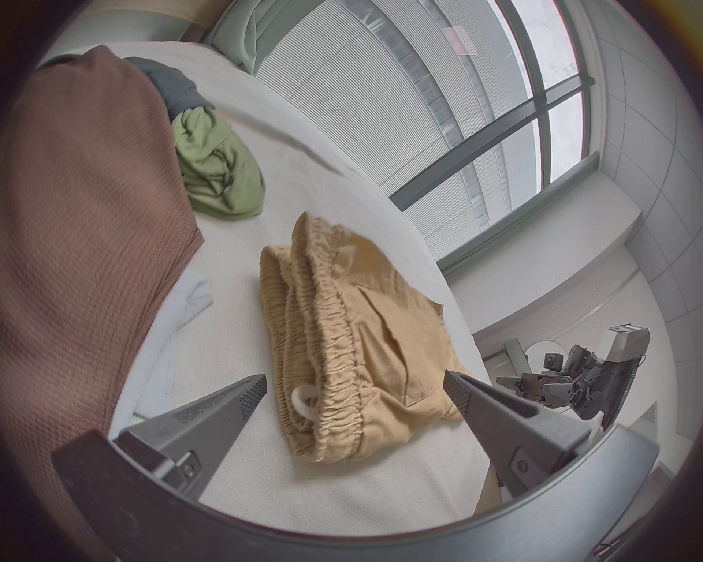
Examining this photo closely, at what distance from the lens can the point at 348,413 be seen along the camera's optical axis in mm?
87

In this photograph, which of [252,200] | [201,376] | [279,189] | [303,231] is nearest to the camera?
[201,376]

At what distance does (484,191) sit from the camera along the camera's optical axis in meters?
1.40

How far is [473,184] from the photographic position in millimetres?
1334

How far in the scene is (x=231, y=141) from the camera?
0.14 metres

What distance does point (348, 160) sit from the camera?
0.85 m

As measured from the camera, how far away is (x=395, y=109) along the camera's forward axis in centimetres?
86.9

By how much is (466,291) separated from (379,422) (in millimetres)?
2193

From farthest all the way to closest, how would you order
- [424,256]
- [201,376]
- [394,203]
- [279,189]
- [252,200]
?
[394,203] → [424,256] → [279,189] → [252,200] → [201,376]

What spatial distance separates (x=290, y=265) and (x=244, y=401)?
0.269 ft

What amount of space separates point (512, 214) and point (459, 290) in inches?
39.82

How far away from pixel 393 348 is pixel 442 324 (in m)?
0.39

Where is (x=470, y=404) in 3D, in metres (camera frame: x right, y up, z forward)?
(0.053, -0.055, 0.066)

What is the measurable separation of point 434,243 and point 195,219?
1997 millimetres

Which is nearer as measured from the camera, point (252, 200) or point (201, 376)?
point (201, 376)

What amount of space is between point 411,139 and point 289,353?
4.699ft

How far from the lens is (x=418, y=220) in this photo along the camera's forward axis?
157.3cm

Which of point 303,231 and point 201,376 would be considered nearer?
point 201,376

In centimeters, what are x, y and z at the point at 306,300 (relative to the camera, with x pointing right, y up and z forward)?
(-2.6, -1.1, 10.6)

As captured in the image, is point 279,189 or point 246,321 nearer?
point 246,321

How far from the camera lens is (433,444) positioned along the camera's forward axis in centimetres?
19.3

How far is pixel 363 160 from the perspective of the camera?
1.12 m

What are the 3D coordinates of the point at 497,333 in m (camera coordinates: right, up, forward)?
(1.913, -0.684, 2.048)
